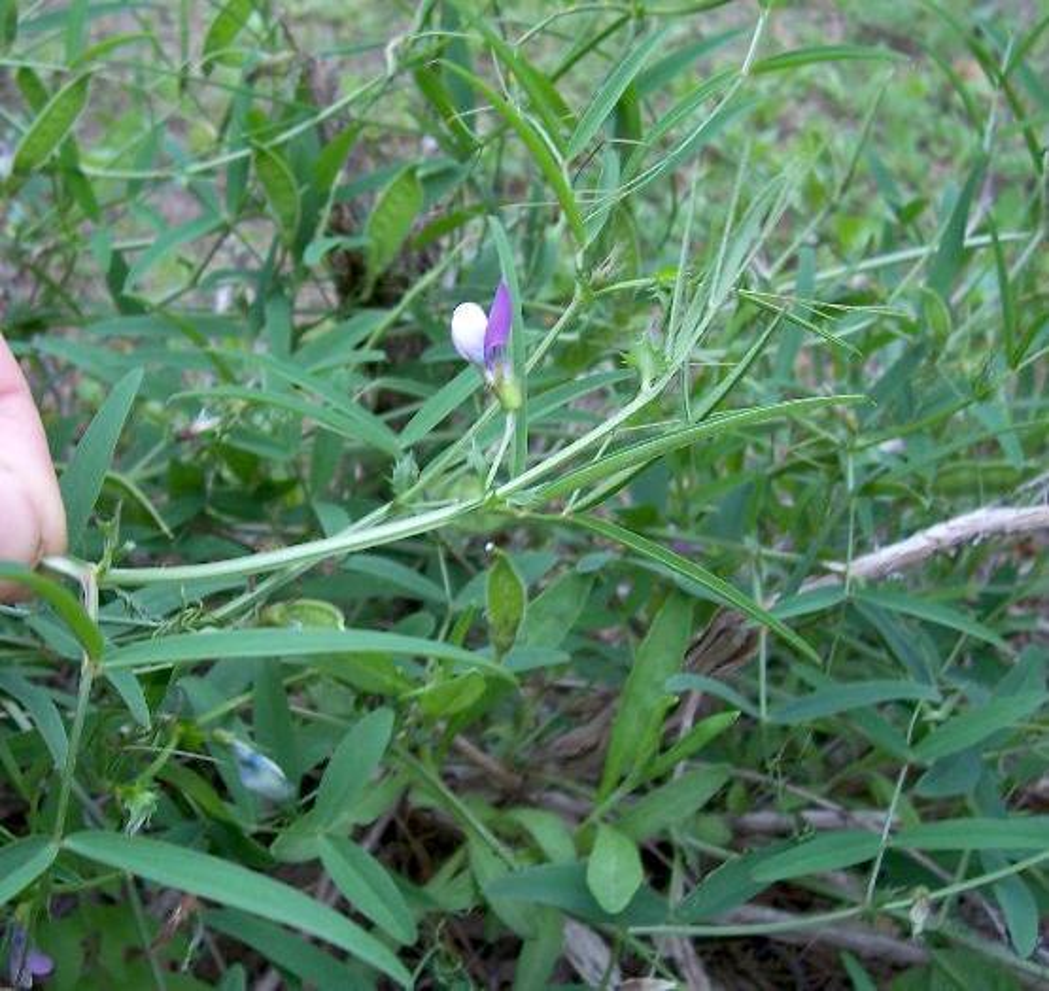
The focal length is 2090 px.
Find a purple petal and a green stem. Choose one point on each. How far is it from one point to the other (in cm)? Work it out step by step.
Purple petal: at (498, 326), depth ≈ 34.1 cm
Green stem: at (295, 553), depth ≈ 32.4 cm
Offset across the image ≈ 4.8 cm
Depth offset = 34.1 − 32.4 = 1.7 cm
Straight-line distance = √(offset across the image² + depth offset²) = √(4.8² + 1.7²) = 5.1 cm
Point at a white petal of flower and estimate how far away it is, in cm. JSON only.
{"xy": [469, 331], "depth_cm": 34.9}
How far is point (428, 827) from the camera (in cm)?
45.6
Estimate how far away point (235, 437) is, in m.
0.434
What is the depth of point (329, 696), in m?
0.415
